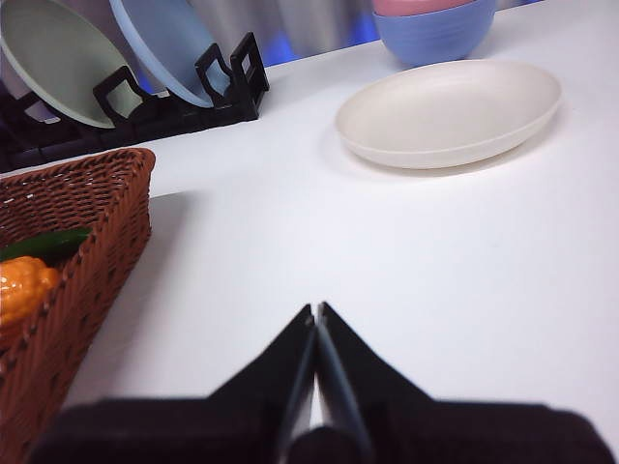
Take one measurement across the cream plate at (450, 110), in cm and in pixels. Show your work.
Actual size ≈ 18.7 cm
Edge pixels: (339, 133), (560, 96)
Apparent size = √((560 - 339)² + (133 - 96)²) = 224 px
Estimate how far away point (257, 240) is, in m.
0.35
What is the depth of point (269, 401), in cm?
6.5
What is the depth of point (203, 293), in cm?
31.1
